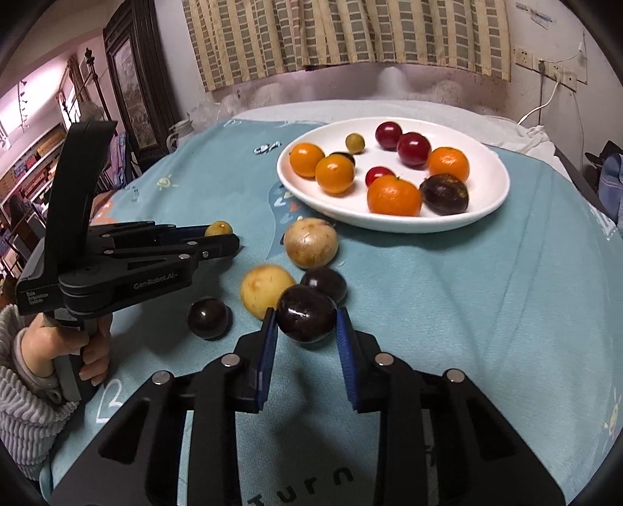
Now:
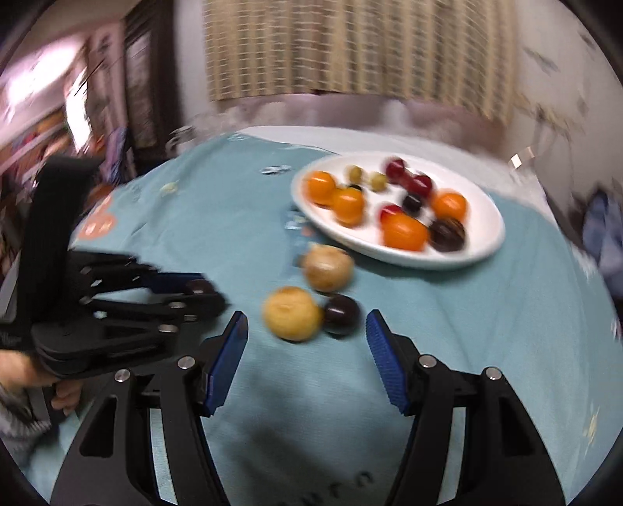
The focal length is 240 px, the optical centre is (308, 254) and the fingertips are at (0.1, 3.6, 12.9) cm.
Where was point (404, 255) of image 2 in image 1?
[395, 220]
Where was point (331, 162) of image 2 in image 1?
[317, 132]
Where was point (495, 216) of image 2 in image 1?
[500, 171]
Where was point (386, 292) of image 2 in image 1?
[376, 263]
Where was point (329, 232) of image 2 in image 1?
[312, 204]
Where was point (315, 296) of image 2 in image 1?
[297, 273]
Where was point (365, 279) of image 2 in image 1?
[354, 250]
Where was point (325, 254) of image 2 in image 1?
[305, 227]
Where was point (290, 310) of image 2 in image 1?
[259, 288]
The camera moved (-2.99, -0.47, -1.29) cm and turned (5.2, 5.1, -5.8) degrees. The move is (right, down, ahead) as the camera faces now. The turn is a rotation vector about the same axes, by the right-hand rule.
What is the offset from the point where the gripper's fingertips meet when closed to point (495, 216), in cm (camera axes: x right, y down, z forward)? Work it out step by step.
Same point in image 1: (500, 171)
Lens distortion: too large to triangulate
Depth by eye ≈ 21.4 cm
Right of the camera ≈ 21.9 cm
Down from the camera ≈ -4.4 cm
From the fingertips = (right, down, depth) − fingertips = (21.9, -4.4, 21.4) − (0.1, 3.6, 12.9) = (21.8, -8.0, 8.5) cm
Between the fingers? no
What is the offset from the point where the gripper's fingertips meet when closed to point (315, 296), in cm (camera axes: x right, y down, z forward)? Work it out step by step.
Same point in image 1: (297, 273)
Lens distortion: small
Without the rotation = (297, 273) rotated by (-5.2, -5.1, 5.8) degrees = (272, 293)
Parallax in x = 272 − 315 = -43 px
Pixels from centre = 272 − 308 = -36 px
Depth = (focal length × move right − pixels from centre × move ahead) / parallax = (240 × (-2.99) − (-36) × (-1.29)) / (-43) = (-717.6 − 46.44) / (-43) = -764.04 / (-43) = 17.8 cm
Right of the camera = (x − centre x) × depth / focal length = (315 − 308) × 17.8 / 240 = 0.5 cm
Down from the camera = (y − centre y) × depth / focal length = (296 − 254) × 17.8 / 240 = 3.1 cm
From the fingertips = (right, down, depth) − fingertips = (0.5, 3.1, 17.8) − (0.1, 3.6, 12.9) = (0.4, -0.5, 4.9) cm
Between the fingers? no
